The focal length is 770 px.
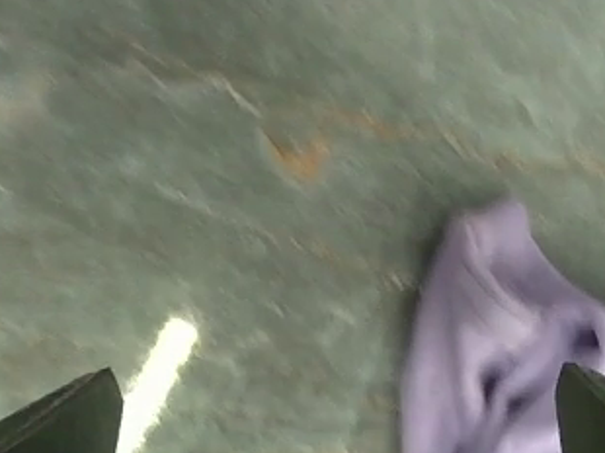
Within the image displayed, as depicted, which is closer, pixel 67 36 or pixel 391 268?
pixel 67 36

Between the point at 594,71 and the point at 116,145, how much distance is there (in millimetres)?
158

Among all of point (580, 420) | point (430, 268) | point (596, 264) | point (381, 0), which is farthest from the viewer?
point (596, 264)

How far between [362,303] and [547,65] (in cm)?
9.8

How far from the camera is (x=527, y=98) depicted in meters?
0.25

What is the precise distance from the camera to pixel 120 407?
15.0 cm

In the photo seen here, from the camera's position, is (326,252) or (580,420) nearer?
(580,420)

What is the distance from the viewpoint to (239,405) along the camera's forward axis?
0.23 metres

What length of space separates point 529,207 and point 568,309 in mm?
41

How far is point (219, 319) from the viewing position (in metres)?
0.22

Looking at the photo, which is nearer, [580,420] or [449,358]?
[580,420]

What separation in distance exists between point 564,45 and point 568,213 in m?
0.06

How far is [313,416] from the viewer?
0.790 feet

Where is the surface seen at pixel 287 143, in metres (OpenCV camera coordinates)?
(-0.004, -0.023, 0.221)

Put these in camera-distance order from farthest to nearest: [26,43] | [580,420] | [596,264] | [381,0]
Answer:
[596,264], [381,0], [26,43], [580,420]

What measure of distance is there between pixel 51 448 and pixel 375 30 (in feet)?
0.50

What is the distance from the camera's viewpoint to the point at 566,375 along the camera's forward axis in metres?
0.14

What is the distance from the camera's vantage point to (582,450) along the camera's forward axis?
12.9 centimetres

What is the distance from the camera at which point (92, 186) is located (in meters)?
0.20

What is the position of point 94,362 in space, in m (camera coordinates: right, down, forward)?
(-0.057, 0.038, 0.212)

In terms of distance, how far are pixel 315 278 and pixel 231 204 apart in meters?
0.04

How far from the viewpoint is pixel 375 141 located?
231 millimetres

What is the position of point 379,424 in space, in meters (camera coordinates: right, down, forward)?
(0.026, 0.066, 0.251)
